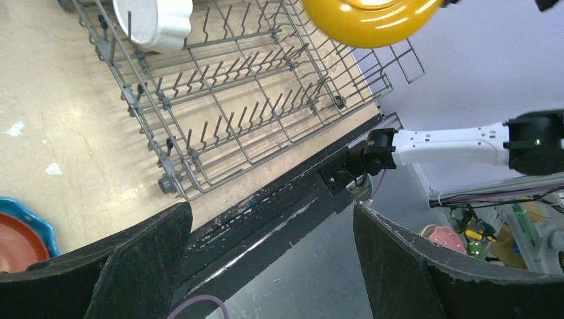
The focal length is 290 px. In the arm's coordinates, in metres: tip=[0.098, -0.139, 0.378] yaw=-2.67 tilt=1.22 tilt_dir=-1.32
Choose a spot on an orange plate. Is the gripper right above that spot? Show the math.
Orange plate: at (22, 246)
Going straight down, the gripper lands at: (152, 238)
Error right in the picture ~ -0.151 m
Error up in the picture ~ -0.016 m
Picture right, in the arm's axes = (cos(yaw), sin(yaw)) = (cos(-2.67), sin(-2.67)) = (-0.891, -0.454)
Picture up, in the arm's axes = (-sin(yaw), cos(yaw)) = (0.454, -0.891)
Move = error right * picture right + error up * picture up = -0.151 * (-0.891, -0.454) + (-0.016) * (0.454, -0.891) = (0.127, 0.083) m
Target = tip + move = (0.098, -0.139) + (0.127, 0.083) = (0.225, -0.056) m
Length of the move = sqrt(0.127**2 + 0.083**2) = 0.152 m
Lined up (within 0.02 m)? 0.152 >= 0.02, so no
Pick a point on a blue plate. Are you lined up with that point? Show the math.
Blue plate: at (12, 207)
Going straight down, the gripper lands at: (152, 238)
Error right in the picture ~ -0.168 m
Error up in the picture ~ 0.029 m
Picture right, in the arm's axes = (cos(yaw), sin(yaw)) = (cos(-2.67), sin(-2.67)) = (-0.891, -0.454)
Picture up, in the arm's axes = (-sin(yaw), cos(yaw)) = (0.454, -0.891)
Move = error right * picture right + error up * picture up = -0.168 * (-0.891, -0.454) + 0.029 * (0.454, -0.891) = (0.163, 0.050) m
Target = tip + move = (0.098, -0.139) + (0.163, 0.050) = (0.261, -0.089) m
Length of the move = sqrt(0.163**2 + 0.050**2) = 0.170 m
Lined up (within 0.02 m)? 0.170 >= 0.02, so no
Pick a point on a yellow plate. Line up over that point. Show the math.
Yellow plate: at (365, 23)
Going straight down, the gripper lands at: (152, 238)
Error right in the picture ~ 0.108 m
Error up in the picture ~ 0.191 m
Picture right, in the arm's axes = (cos(yaw), sin(yaw)) = (cos(-2.67), sin(-2.67)) = (-0.891, -0.454)
Picture up, in the arm's axes = (-sin(yaw), cos(yaw)) = (0.454, -0.891)
Move = error right * picture right + error up * picture up = 0.108 * (-0.891, -0.454) + 0.191 * (0.454, -0.891) = (-0.010, -0.219) m
Target = tip + move = (0.098, -0.139) + (-0.010, -0.219) = (0.088, -0.358) m
Length of the move = sqrt((-0.010)**2 + (-0.219)**2) = 0.219 m
Lined up before moving (within 0.02 m)? 0.219 >= 0.02, so no
